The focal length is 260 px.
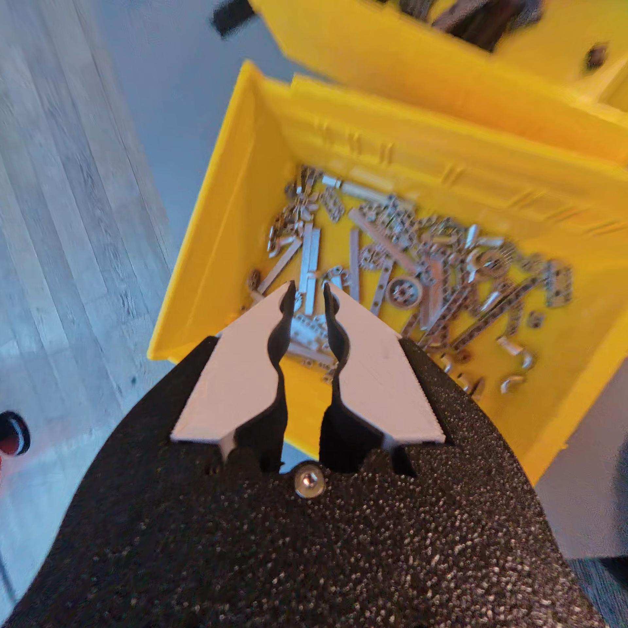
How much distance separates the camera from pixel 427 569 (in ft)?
0.136

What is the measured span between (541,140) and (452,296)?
0.113 meters

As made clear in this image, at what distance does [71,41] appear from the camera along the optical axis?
109.8 centimetres

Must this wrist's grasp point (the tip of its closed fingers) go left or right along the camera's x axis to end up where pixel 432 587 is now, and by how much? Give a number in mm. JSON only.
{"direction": "right", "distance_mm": 18}

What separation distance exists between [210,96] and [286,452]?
0.386m

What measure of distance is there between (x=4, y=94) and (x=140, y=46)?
169.4 cm

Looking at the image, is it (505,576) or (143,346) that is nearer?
(505,576)

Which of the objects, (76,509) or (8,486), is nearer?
(76,509)

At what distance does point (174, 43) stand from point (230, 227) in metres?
0.249

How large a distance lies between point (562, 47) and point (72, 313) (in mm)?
1678

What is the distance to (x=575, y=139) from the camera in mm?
145

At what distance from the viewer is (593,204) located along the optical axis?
0.475 feet

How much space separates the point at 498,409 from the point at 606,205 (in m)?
0.170

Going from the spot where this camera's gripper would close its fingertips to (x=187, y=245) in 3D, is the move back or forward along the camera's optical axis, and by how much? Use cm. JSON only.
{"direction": "forward", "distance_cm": 3.0}

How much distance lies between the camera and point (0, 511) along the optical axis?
1.481 m

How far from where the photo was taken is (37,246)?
1.239 m

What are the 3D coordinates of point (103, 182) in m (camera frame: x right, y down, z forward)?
(-0.899, -0.560, 1.123)

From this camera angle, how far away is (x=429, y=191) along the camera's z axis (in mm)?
203

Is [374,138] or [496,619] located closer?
[496,619]

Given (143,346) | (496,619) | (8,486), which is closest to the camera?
(496,619)

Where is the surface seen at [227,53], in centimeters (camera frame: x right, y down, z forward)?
(-8.9, -26.8, 27.1)

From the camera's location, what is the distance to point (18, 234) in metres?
1.261

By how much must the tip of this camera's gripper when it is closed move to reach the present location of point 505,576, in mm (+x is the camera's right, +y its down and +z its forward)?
(30, 55, -112)

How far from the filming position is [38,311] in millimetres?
1273

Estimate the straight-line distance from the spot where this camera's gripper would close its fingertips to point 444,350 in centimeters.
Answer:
14.9

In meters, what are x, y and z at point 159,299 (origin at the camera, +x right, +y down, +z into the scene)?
(-0.654, -0.063, 1.115)

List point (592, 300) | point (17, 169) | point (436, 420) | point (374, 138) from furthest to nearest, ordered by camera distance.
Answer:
point (17, 169)
point (592, 300)
point (374, 138)
point (436, 420)
